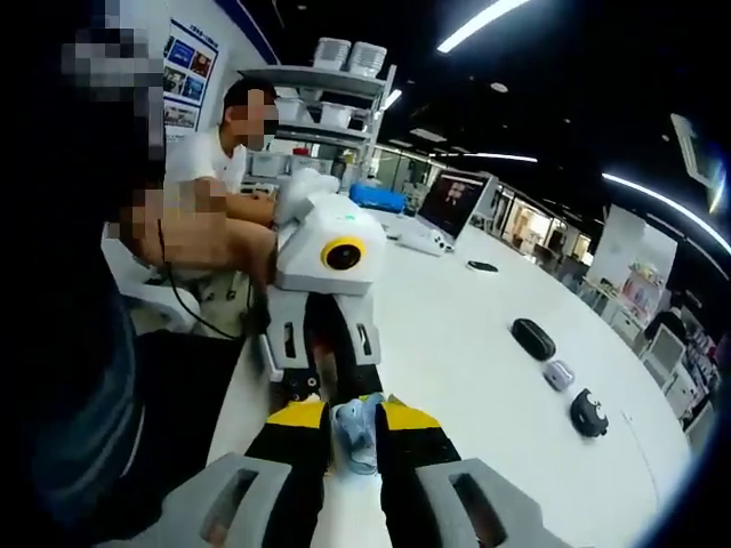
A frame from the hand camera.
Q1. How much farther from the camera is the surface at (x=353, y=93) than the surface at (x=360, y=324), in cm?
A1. 169.0 cm

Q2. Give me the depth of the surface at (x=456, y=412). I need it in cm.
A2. 18.4 cm

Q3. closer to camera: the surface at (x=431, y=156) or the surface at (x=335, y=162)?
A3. the surface at (x=335, y=162)

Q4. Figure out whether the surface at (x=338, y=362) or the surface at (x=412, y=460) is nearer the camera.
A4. the surface at (x=412, y=460)

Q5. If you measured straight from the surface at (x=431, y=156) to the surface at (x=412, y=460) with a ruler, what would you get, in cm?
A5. 649.8 cm

